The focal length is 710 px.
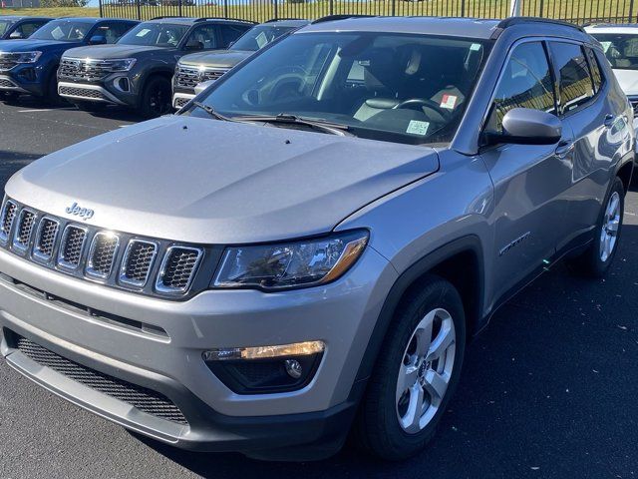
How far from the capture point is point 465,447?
3.18 m

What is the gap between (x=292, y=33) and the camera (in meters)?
4.52

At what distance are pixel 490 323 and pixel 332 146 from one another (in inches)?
77.0

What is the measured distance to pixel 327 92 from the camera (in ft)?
12.9

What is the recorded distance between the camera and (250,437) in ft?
8.10

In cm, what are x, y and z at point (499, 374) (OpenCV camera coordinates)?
(98, 73, 387)

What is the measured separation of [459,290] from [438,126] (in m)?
0.79

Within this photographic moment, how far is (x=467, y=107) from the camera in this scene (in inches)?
135

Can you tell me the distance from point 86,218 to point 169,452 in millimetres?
1116

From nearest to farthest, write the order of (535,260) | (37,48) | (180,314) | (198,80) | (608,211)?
(180,314), (535,260), (608,211), (198,80), (37,48)

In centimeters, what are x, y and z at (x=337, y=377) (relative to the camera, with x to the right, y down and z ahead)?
(6, 48, 250)

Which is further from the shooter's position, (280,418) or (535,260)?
(535,260)

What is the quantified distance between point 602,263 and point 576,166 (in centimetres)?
131

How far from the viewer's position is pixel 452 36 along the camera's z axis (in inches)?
152

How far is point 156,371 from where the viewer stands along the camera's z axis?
2.45 meters

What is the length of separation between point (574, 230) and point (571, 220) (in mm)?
153

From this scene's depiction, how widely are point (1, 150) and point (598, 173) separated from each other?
7931mm

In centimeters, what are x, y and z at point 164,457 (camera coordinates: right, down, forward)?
(-66, 93, 304)

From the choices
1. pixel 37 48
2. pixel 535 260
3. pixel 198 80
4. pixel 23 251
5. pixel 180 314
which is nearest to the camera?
pixel 180 314

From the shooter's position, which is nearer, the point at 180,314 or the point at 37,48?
the point at 180,314

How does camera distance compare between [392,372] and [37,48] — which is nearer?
[392,372]

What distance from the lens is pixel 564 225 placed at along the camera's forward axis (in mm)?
4359

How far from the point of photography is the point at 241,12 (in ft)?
88.8
